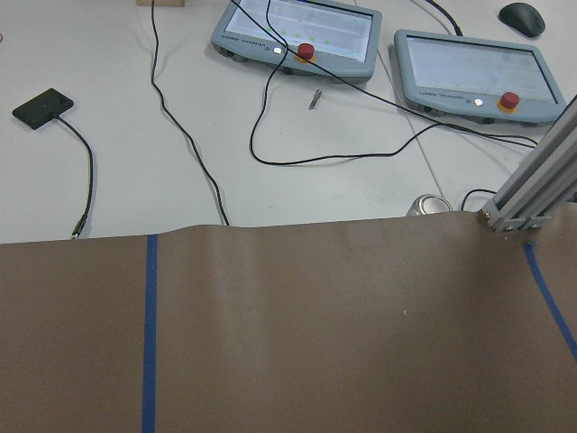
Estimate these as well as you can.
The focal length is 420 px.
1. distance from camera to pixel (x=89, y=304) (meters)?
about 0.375 meters
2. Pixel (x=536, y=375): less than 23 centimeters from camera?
no
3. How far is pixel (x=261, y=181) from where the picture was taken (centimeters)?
about 61.5 centimeters
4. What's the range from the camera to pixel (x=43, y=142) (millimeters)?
about 607 millimeters
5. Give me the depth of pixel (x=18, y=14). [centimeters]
about 76.5 centimeters
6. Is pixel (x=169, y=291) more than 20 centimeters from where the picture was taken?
yes
